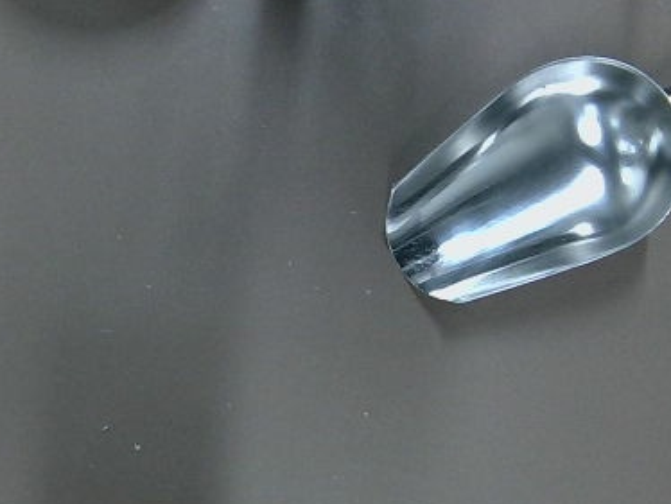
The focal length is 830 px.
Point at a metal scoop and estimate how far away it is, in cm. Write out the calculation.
Location: (564, 173)
Opposite edges: (593, 57), (654, 228)
Apparent span = √((654 − 593)² + (228 − 57)²) = 182 px
Physical span ≈ 8.8 cm
Depth = focal length × physical span / apparent span = 830 × 8.8 / 182 = 40.1 cm
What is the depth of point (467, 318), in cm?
42.9
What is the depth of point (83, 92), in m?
0.445
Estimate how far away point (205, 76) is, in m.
0.446
